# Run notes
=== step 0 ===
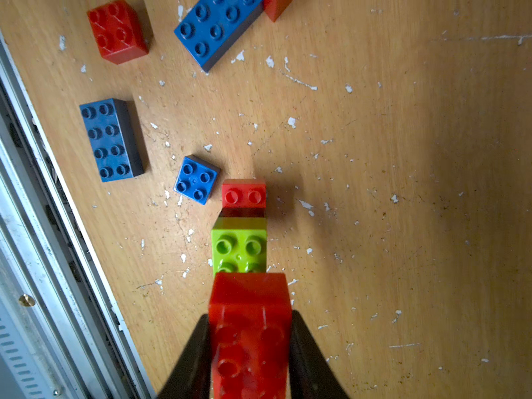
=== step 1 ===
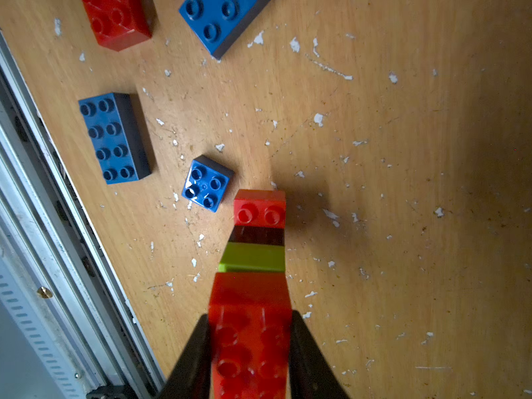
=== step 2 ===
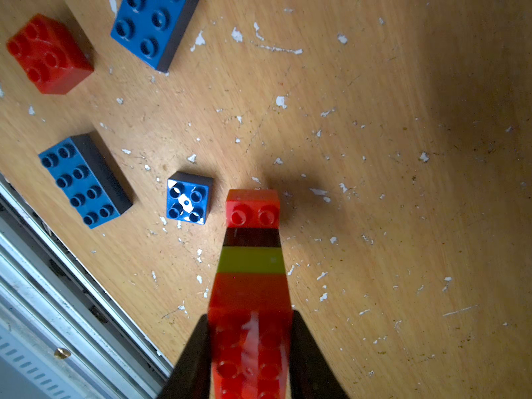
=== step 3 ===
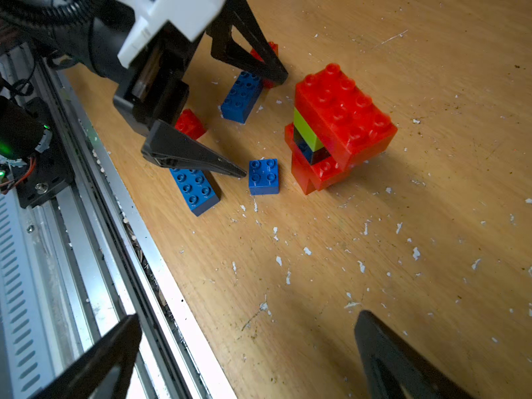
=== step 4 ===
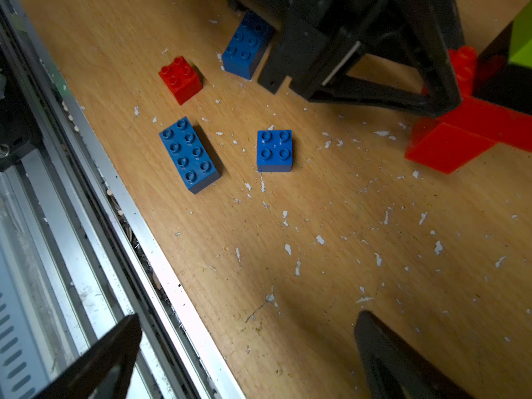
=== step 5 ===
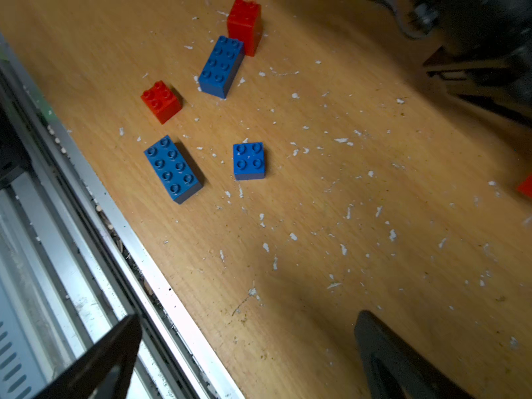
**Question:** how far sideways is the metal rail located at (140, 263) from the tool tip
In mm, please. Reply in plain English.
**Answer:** About 110mm to the left.

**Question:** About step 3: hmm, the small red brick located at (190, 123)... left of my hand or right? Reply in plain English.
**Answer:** Left, that's it.

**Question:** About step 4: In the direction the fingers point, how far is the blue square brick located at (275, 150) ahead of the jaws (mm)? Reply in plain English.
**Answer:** Close to 134mm.

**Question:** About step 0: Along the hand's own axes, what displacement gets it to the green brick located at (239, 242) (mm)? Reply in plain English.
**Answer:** Approximately 3mm to the left, 13mm up and 37mm forward.

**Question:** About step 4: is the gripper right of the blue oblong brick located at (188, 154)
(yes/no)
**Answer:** Yes

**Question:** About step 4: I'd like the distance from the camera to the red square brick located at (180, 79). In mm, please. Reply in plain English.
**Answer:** It's roughly 228mm from the lens.

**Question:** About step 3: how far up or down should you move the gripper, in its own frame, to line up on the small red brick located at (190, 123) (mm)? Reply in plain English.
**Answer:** Nudge it 40mm up.

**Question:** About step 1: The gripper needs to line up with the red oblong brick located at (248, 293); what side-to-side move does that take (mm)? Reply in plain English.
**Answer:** 2mm to the right, approximately.

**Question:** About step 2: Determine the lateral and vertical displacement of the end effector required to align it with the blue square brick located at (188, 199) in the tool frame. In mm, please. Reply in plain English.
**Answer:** Move 42mm to the left and 11mm up.

